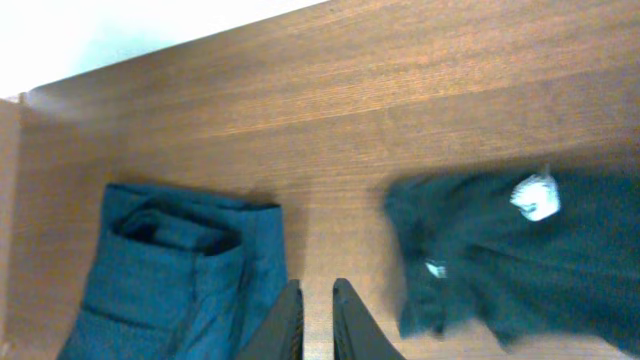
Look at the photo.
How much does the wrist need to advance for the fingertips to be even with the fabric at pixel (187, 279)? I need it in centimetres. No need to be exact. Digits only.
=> 20
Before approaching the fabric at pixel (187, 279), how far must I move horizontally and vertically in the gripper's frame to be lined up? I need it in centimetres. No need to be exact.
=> left: 15, then down: 18
